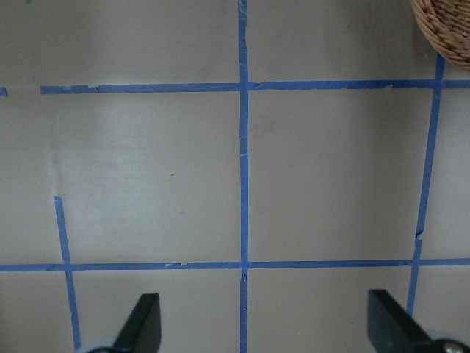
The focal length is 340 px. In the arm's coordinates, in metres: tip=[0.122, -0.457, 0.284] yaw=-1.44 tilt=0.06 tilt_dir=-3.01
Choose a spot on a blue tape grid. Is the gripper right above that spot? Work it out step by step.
Blue tape grid: pixel (243, 176)
Where the gripper would land: (246, 183)
Error right in the image ≈ -0.004 m
Error up in the image ≈ 0.009 m
Image right, in the arm's axes = (cos(yaw), sin(yaw)) = (cos(-1.44), sin(-1.44)) = (0.130, -0.991)
Image up, in the arm's axes = (-sin(yaw), cos(yaw)) = (0.991, 0.130)
Move = error right × image right + error up × image up = -0.004 × (0.130, -0.991) + 0.009 × (0.991, 0.130) = (0.008, 0.005) m
Goal = tip + move = (0.122, -0.457) + (0.008, 0.005) = (0.130, -0.452) m
Length of the move = √(0.008² + 0.005²) = 0.009 m
Lined up (within 0.02 m)? 0.009 < 0.02, so yes
